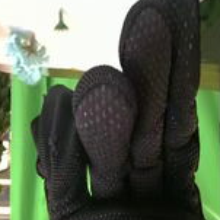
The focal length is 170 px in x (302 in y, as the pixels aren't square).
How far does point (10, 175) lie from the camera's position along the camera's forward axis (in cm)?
125.0

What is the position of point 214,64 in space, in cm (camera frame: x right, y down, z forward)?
(15.1, -3.7, 21.9)

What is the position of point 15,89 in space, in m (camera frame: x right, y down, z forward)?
(-0.664, -0.082, 1.254)

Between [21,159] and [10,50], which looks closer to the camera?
[10,50]

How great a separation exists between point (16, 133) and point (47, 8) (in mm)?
1258

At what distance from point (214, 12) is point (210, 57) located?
8.4cm

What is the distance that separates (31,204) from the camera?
4.135ft

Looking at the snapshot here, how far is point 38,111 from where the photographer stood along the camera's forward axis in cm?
126.5

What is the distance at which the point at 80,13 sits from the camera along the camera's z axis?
0.155 meters

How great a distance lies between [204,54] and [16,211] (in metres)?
1.384

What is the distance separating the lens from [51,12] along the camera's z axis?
6.20 inches

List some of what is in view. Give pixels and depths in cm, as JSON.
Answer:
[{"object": "pale blue flower", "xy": [28, 54], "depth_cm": 19.1}]

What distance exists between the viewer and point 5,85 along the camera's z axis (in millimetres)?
2659

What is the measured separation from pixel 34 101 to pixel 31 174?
295 mm

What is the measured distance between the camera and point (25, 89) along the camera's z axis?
1259 millimetres

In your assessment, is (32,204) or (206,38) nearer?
(206,38)

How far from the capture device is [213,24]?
0.141m

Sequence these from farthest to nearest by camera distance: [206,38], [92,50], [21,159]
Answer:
[21,159] > [92,50] > [206,38]
